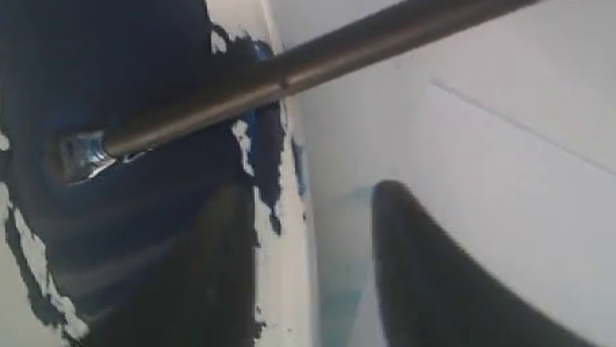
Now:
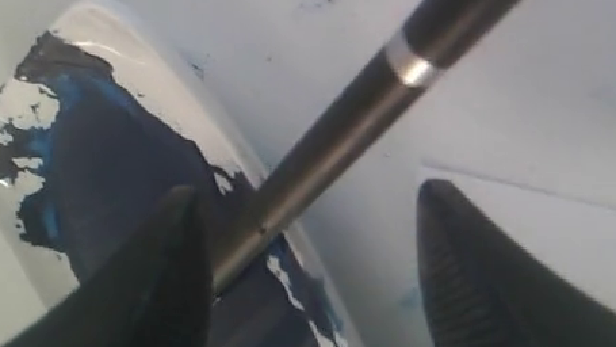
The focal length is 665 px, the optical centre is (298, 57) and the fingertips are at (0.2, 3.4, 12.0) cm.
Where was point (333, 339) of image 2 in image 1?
[273, 208]
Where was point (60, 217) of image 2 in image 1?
[1, 25]
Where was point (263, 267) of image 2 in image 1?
[226, 129]
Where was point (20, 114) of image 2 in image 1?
out of view
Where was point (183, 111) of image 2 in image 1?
out of view
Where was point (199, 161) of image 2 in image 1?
[200, 17]
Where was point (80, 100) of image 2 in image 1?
out of view
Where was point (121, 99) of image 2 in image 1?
out of view
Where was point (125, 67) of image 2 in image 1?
out of view
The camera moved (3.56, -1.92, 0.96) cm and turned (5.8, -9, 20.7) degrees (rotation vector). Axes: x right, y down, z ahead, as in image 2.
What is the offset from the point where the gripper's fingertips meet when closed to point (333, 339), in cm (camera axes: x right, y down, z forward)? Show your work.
Match in image 1: (273, 208)
Lens distortion: small
Without the rotation = (273, 208) rotated by (-5.8, 9, -20.7) degrees = (446, 262)
Shift in x = 446 − 333 = 113 px
Pixels from centre = 446 − 298 = 148 px
Depth = (focal length × move right − pixels from centre × move ahead) / shift = (665 × 3.56 − 148 × 0.96) / 113 = (2367.4 − 142.08) / 113 = 2225.32 / 113 = 19.7 cm
Right of the camera = (x − centre x) × depth / focal length = (333 − 298) × 19.7 / 665 = 1.0 cm
Down from the camera = (y − centre y) × depth / focal length = (339 − 57) × 19.7 / 665 = 8.4 cm
Offset = (right, down, depth) − fingertips = (1.0, 8.4, 19.7) − (0.2, 3.4, 12.0) = (0.8, 5.0, 7.7) cm
Between the fingers? no
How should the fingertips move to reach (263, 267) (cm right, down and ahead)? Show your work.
Match in image 1: (226, 129)
Lens distortion: small
Without the rotation = (226, 129) rotated by (-5.8, 9, -20.7) degrees = (371, 199)
Shift in x = 371 − 263 = 108 px
Pixels from centre = 371 − 298 = 73 px
Depth = (focal length × move right − pixels from centre × move ahead) / shift = (665 × 3.56 − 73 × 0.96) / 108 = (2367.4 − 70.08) / 108 = 2297.32 / 108 = 21.3 cm
Right of the camera = (x − centre x) × depth / focal length = (263 − 298) × 21.3 / 665 = -1.1 cm
Down from the camera = (y − centre y) × depth / focal length = (267 − 57) × 21.3 / 665 = 6.7 cm
Offset = (right, down, depth) − fingertips = (-1.1, 6.7, 21.3) − (0.2, 3.4, 12.0) = (-1.3, 3.3, 9.3) cm
Between the fingers? no
